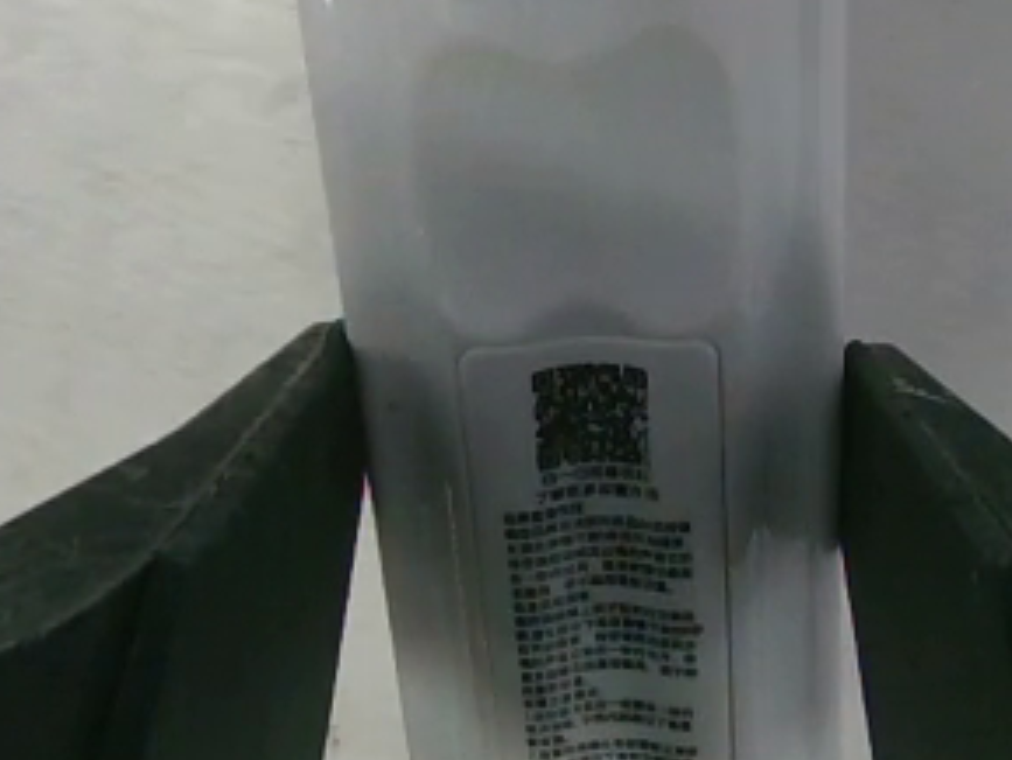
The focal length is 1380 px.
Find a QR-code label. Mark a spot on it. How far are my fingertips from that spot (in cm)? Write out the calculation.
Where the fingertips would meet: at (599, 362), depth ≈ 14.9 cm
QR-code label: at (590, 471), depth ≈ 12.7 cm
Ahead = object depth − fingertip depth = 12.7 − 14.9 = -2.2 cm
Right of the fingertips ≈ 0.0 cm
Down from the fingertips ≈ 0.7 cm
Total distance = √(ahead² + right² + down²) = √((-2.2)² + 0.0² + 0.7²) = 2.3 cm
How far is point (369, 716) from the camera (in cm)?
23.8
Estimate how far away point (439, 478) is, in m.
0.13
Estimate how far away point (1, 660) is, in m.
0.06
